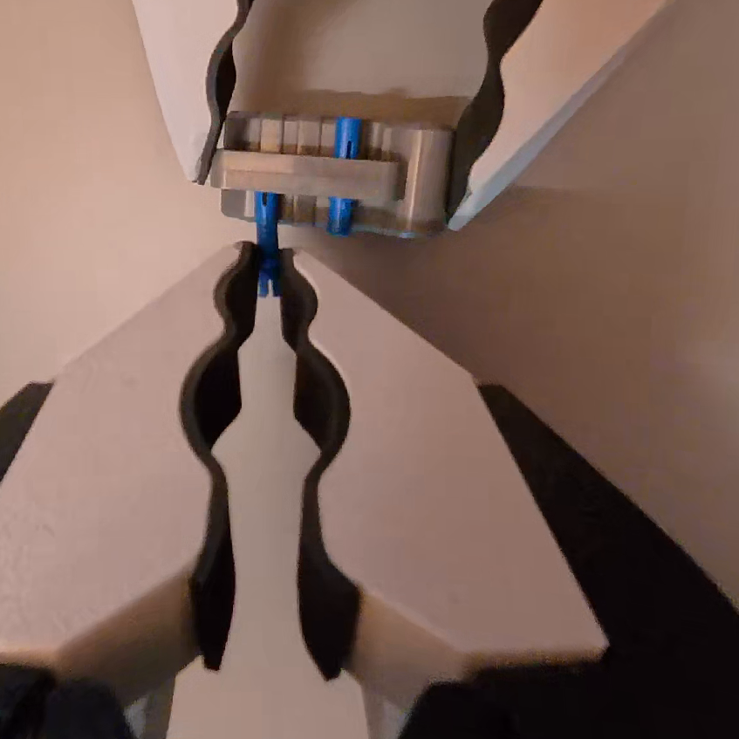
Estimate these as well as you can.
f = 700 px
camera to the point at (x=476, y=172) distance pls Estimated at 139 millimeters.
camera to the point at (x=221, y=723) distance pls Estimated at 242 millimeters.
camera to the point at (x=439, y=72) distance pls Estimated at 171 millimeters.
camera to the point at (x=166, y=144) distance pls Estimated at 173 millimeters.
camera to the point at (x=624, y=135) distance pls Estimated at 178 millimeters.
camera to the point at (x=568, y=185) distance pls Estimated at 182 millimeters.
